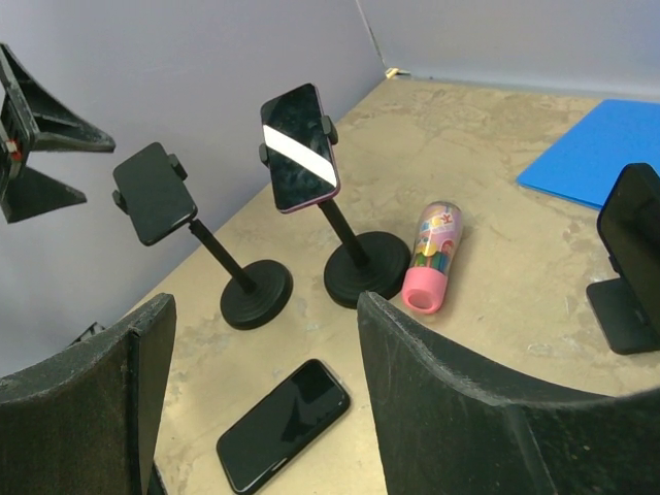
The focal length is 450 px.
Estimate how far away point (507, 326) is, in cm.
42.4
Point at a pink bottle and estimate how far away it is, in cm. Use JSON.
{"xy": [440, 226], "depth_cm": 48.9}
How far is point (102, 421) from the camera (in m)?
0.08
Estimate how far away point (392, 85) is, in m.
0.83
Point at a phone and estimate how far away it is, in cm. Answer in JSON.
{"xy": [306, 402], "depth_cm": 46.9}
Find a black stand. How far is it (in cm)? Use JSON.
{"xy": [628, 332], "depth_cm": 36.2}
